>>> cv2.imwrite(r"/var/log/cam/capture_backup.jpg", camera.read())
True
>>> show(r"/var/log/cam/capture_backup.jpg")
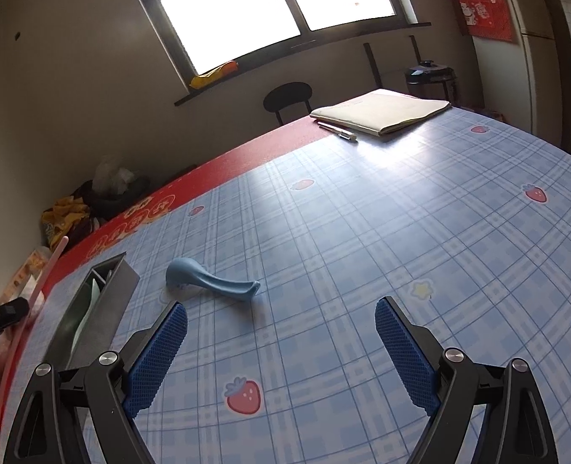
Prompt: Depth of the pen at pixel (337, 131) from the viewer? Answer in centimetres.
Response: 42 cm

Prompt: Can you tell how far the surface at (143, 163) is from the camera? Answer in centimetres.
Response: 121 cm

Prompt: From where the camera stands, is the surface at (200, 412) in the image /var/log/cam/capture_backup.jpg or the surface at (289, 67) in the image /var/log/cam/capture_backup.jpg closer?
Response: the surface at (200, 412) in the image /var/log/cam/capture_backup.jpg

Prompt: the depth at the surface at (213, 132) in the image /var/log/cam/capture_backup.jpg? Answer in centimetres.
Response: 122 cm

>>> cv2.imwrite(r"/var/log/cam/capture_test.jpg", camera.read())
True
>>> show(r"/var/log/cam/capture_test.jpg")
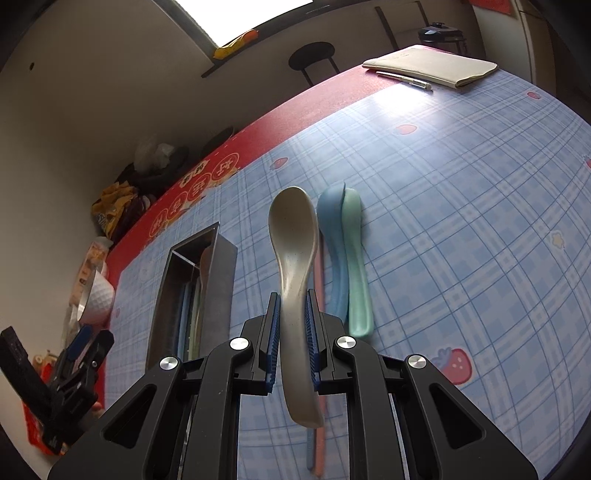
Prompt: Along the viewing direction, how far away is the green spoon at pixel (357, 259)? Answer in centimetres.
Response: 17 cm

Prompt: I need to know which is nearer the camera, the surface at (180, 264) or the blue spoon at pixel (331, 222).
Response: the blue spoon at pixel (331, 222)

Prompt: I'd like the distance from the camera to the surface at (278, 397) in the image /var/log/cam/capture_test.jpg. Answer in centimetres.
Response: 15 cm

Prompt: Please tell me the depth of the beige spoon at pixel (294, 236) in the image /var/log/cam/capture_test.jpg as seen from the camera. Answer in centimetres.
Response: 15 cm

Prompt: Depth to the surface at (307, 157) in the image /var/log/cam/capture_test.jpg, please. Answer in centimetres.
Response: 29 cm

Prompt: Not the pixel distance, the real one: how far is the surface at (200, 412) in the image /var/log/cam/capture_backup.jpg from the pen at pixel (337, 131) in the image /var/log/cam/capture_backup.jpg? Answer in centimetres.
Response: 43 cm

